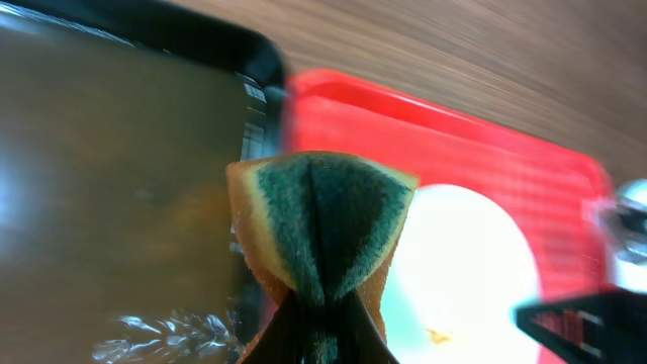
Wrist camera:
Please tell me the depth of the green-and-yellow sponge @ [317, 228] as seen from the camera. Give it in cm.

approx. 8.9 cm

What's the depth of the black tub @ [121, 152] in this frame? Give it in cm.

approx. 17.0 cm

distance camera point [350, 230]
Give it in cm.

approx. 8.9 cm

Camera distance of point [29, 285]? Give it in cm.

approx. 14.9 cm

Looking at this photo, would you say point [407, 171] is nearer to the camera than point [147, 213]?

nope

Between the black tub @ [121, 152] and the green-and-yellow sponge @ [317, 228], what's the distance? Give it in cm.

approx. 13.5 cm

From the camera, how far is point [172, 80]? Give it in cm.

approx. 18.4 cm

